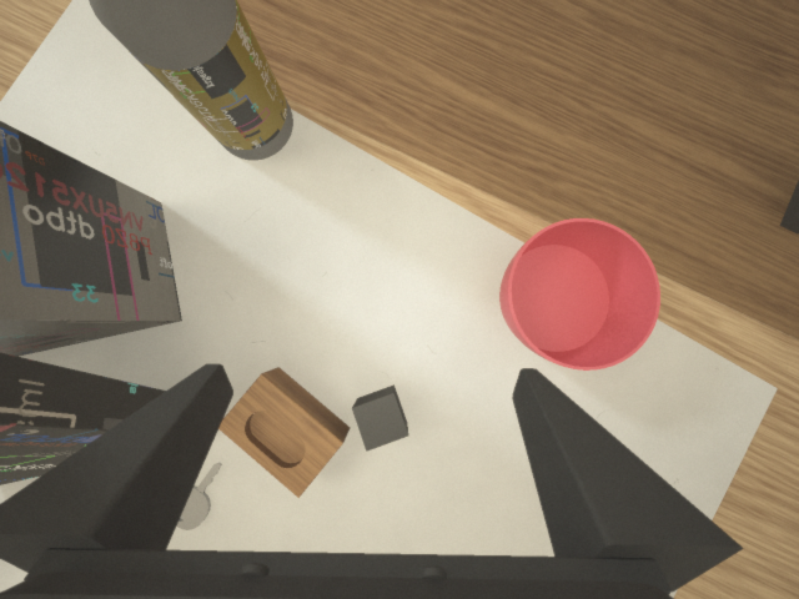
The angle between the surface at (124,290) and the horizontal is 90 deg.
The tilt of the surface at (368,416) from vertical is 90 deg.
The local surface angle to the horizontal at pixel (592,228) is 84 deg.
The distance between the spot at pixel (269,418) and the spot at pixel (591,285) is 238 millimeters.
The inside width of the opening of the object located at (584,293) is 89 millimeters.
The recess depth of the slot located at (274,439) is 7 millimeters.
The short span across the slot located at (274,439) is 21 millimeters.
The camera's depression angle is 86 deg.
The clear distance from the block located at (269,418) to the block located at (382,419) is 11 millimeters.
